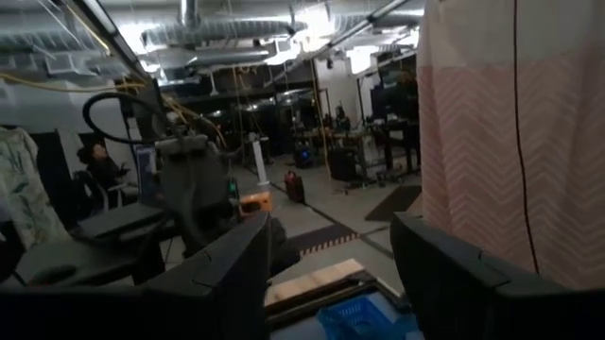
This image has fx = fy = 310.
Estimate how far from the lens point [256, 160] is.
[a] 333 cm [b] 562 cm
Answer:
[b] 562 cm
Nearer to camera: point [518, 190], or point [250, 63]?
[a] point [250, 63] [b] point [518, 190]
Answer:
[b] point [518, 190]
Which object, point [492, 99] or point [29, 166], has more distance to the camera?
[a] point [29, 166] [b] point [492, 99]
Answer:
[a] point [29, 166]
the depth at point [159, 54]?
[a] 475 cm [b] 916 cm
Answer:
[a] 475 cm
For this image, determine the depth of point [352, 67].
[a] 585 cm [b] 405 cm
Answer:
[a] 585 cm
